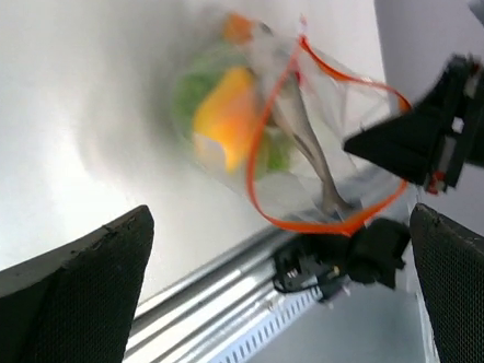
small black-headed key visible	no
